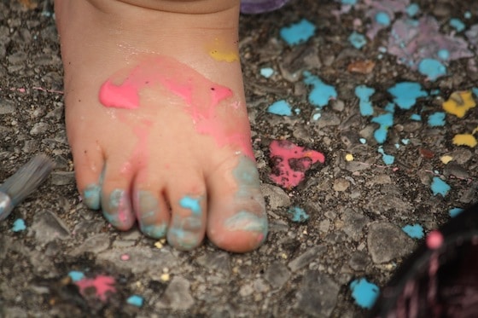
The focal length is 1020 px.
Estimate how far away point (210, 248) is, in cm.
27.6
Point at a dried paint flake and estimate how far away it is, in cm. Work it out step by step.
Position in the image: (291, 163)
Edges: (272, 169), (321, 153)
Span in the image = sqrt((321 - 272)**2 + (169 - 153)**2) = 52 px
Actual span ~ 1.5 cm
Distance from the camera = focal length * actual span / span in the image = 1020 * 1.5 / 52 = 29.4 cm
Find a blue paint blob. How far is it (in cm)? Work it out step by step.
Position in the image: (406, 94)
Edges: (392, 95), (426, 92)
Span in the image = sqrt((426 - 392)**2 + (95 - 92)**2) = 34 px
Actual span ~ 1.1 cm
Distance from the camera = focal length * actual span / span in the image = 1020 * 1.1 / 34 = 33.0 cm
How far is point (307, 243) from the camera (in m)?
0.281
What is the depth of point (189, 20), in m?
0.298
